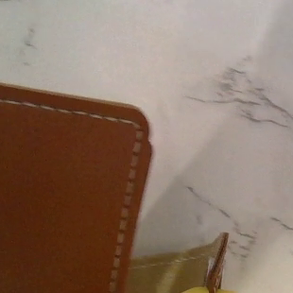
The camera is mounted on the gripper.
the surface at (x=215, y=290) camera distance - 0.089 metres
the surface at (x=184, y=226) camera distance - 0.115 metres
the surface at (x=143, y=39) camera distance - 0.126 metres
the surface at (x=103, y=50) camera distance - 0.130 metres
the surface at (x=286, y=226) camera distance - 0.105 metres
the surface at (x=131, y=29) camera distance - 0.127 metres
